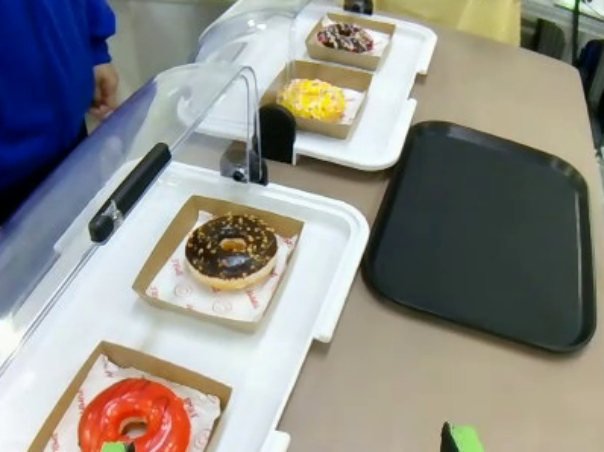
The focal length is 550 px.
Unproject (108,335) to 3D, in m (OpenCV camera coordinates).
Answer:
(-0.186, 0.103, 0.495)

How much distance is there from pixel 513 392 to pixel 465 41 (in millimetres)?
775

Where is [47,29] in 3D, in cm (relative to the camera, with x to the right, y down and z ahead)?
(-29.5, -24.4, 58.0)

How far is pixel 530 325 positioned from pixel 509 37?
84.7cm

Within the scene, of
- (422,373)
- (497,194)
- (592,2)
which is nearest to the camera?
(422,373)

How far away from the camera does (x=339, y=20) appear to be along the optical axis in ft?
3.193

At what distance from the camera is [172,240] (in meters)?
0.563

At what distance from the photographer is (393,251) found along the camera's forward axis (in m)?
0.597

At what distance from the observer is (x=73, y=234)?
349 millimetres

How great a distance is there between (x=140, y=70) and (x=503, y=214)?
32.52 inches

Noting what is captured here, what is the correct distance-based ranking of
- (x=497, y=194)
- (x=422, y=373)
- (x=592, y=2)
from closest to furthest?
(x=422, y=373) < (x=497, y=194) < (x=592, y=2)

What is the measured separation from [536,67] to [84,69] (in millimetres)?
811

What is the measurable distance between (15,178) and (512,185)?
2.124 feet

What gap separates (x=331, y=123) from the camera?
721 mm

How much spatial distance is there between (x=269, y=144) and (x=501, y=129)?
1.205 feet

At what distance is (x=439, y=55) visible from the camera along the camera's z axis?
0.973 meters

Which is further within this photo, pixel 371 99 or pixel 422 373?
pixel 371 99

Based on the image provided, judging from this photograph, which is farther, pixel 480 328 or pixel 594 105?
pixel 594 105

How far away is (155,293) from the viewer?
527 millimetres

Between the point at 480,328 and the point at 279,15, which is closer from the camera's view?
the point at 480,328

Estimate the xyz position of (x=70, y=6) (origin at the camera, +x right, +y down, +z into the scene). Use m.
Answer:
(-0.290, -0.293, 0.632)

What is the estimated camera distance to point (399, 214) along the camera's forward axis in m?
0.640

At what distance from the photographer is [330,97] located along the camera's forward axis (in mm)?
754
